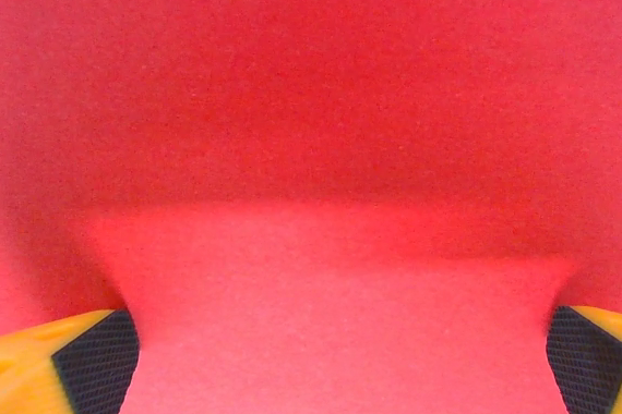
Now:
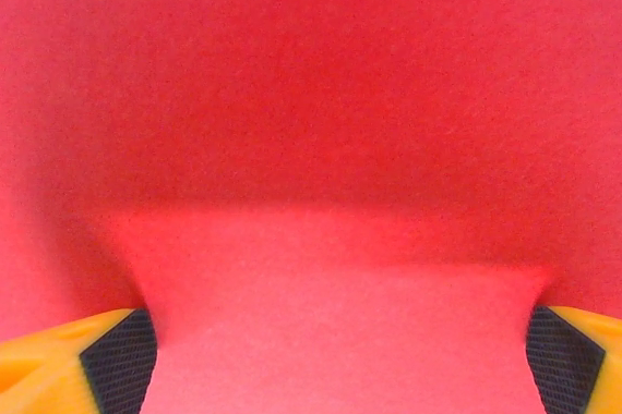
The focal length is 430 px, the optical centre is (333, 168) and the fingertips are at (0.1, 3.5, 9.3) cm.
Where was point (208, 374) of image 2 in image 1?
[194, 375]
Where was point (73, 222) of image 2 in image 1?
[46, 228]
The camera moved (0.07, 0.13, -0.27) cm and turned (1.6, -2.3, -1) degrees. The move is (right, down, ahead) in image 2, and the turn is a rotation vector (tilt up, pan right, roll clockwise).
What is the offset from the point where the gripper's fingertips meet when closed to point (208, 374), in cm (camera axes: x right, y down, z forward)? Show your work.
Same point in image 1: (194, 375)
Lens distortion: small
Corrected for the turn = (194, 375) rotated by (-1.6, 2.3, 1) degrees = (207, 385)
Parallax in y = 385 - 374 = 11 px
Pixels from centre = 385 - 168 = 217 px
Depth = (focal length · move down - pixels from centre · move ahead) / parallax = (430 · 0.13 - 217 · (-0.27)) / 11 = (55.9 - (-58.59)) / 11 = 114.49 / 11 = 10.4 cm
Right of the camera = (x - centre x) · depth / focal length = (208 - 333) · 10.4 / 430 = -3.0 cm
Down from the camera = (y - centre y) · depth / focal length = (374 - 168) · 10.4 / 430 = 5.0 cm
From the fingertips = (right, down, depth) - fingertips = (-3.0, 5.0, 10.4) - (0.1, 3.5, 9.3) = (-3.1, 1.5, 1.1) cm
Between the fingers? no
